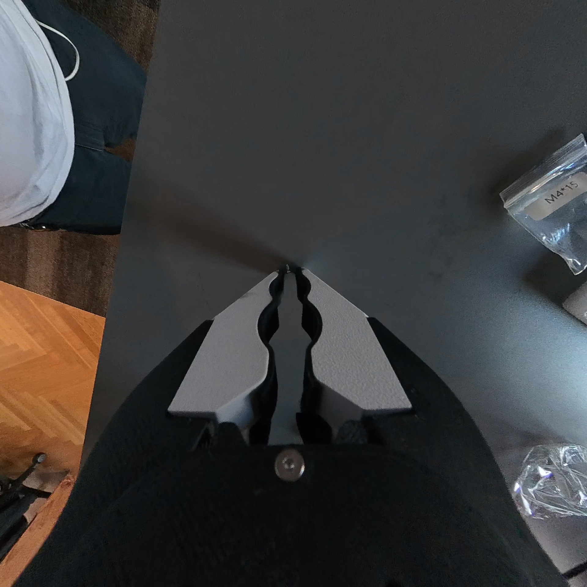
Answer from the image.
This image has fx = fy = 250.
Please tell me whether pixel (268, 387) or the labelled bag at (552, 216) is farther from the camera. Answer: The labelled bag at (552, 216).
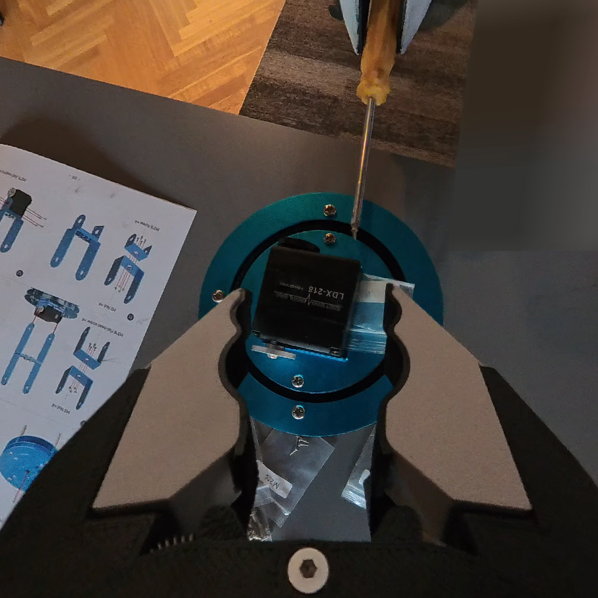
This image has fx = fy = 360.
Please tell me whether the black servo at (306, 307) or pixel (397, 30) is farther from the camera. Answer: Pixel (397, 30).
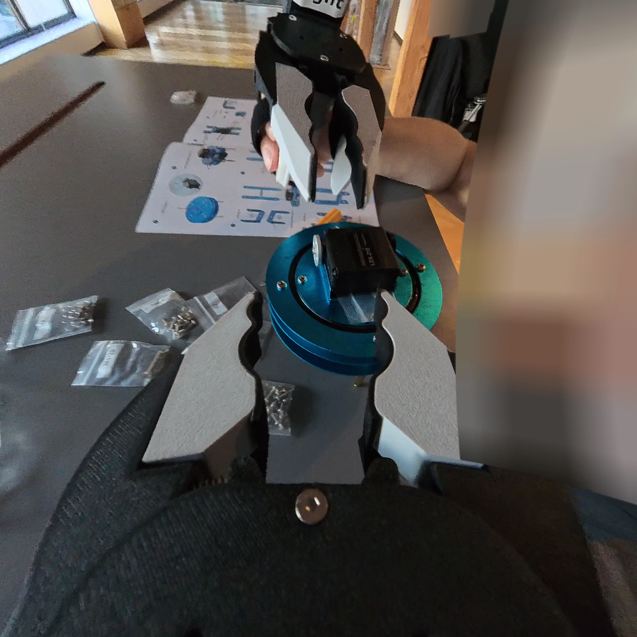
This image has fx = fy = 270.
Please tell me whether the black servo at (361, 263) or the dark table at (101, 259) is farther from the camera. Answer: The dark table.
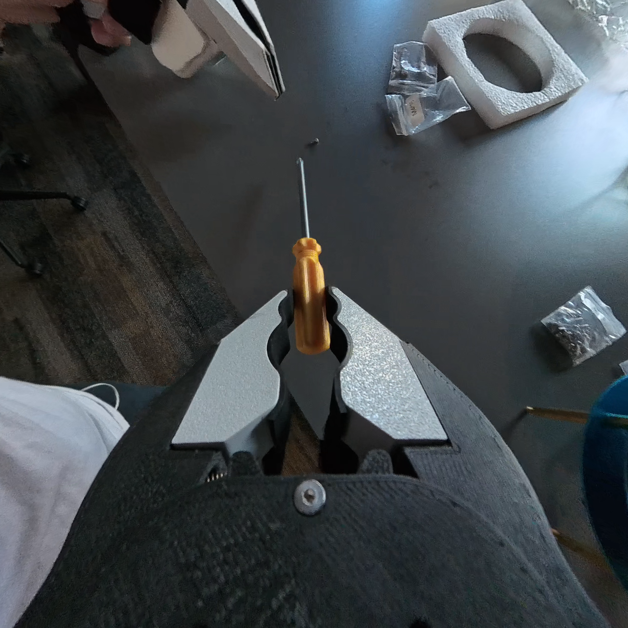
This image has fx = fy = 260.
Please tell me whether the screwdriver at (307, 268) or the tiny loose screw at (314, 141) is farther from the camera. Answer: The tiny loose screw.
